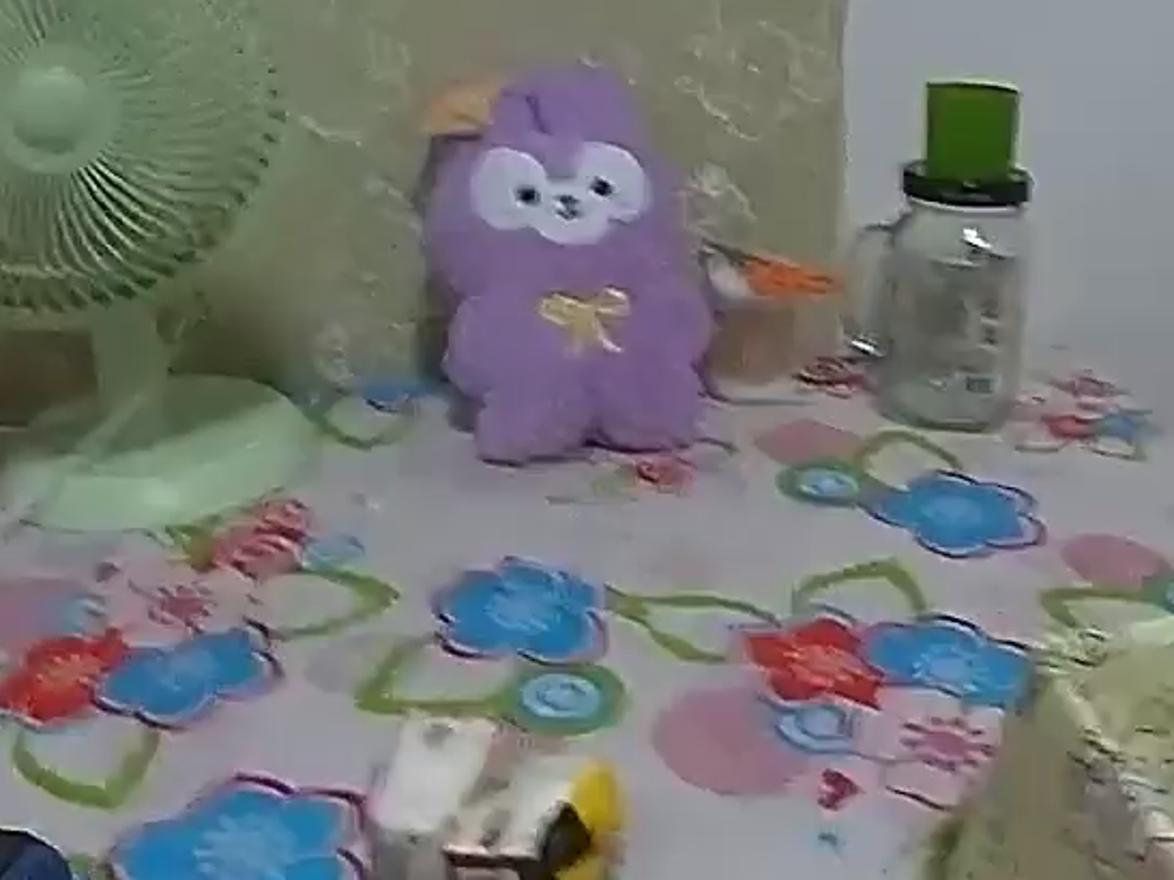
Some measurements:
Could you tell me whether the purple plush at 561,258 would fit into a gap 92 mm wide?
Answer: No
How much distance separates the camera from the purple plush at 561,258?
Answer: Maybe 0.670 m.
